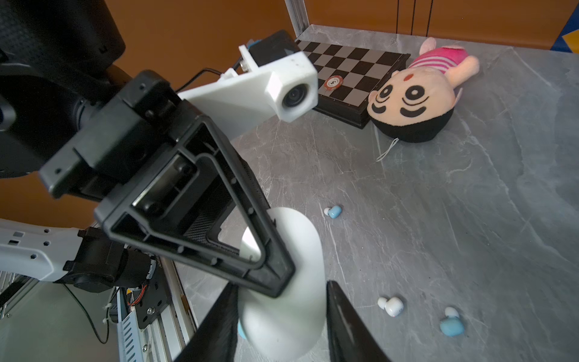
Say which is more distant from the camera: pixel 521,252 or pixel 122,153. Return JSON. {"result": "pixel 521,252"}
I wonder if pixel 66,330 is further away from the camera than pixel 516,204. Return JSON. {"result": true}
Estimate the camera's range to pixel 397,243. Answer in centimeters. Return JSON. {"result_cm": 28.2}
